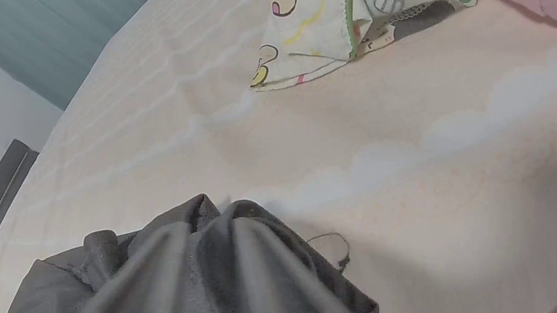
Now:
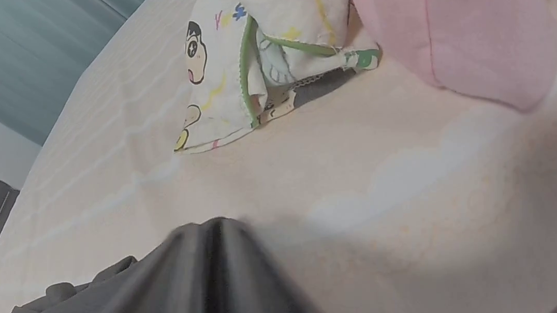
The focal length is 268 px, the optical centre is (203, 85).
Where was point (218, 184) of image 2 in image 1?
[309, 117]
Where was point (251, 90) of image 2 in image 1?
[356, 15]
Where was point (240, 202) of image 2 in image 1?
[343, 129]
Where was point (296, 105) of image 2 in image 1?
[397, 38]
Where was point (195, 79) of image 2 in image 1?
[283, 11]
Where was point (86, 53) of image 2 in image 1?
[115, 20]
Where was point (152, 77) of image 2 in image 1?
[204, 30]
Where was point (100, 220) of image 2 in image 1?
[147, 167]
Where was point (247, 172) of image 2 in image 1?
[345, 101]
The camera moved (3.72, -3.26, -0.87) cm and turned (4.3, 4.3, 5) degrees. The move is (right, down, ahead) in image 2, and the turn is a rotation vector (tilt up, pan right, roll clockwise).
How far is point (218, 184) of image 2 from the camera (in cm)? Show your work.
Same point in image 1: (309, 117)
Lens distortion: small
Without the rotation = (309, 117) rotated by (-4.3, -4.3, -5) degrees = (291, 128)
Parallax in x = 291 − 218 = 73 px
Pixels from centre = 291 − 203 = 88 px
Depth = (focal length × move right − pixels from centre × move ahead) / parallax = (268 × 3.72 − 88 × (-0.87)) / 73 = (996.96 − (-76.56)) / 73 = 1073.52 / 73 = 14.7 cm
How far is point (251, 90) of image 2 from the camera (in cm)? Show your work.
Same point in image 1: (356, 15)
Lens distortion: too large to triangulate
Estimated depth ≈ 13.2 cm
